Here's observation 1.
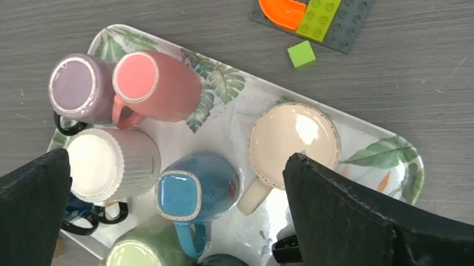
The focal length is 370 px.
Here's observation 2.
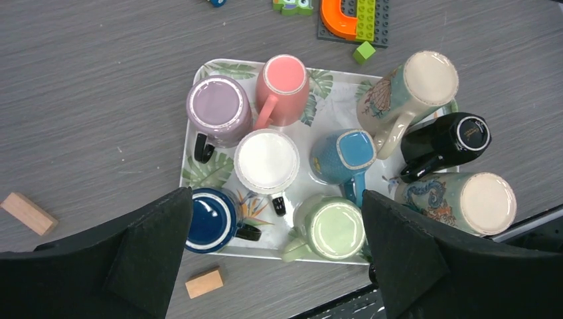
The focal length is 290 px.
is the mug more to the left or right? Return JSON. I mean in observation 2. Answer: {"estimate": "right"}
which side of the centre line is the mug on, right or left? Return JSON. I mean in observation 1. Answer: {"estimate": "left"}
